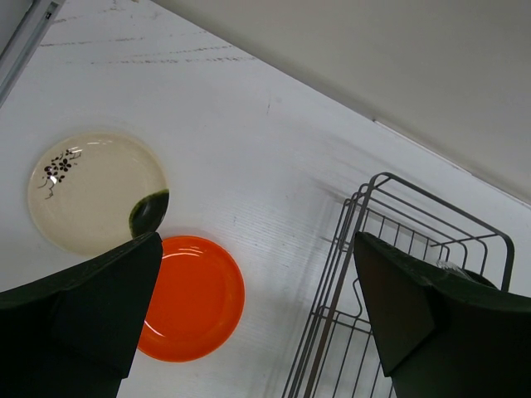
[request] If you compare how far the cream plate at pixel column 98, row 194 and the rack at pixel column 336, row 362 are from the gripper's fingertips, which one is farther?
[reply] rack
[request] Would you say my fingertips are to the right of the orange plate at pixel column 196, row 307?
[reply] yes
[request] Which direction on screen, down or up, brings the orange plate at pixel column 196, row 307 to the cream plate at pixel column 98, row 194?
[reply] up
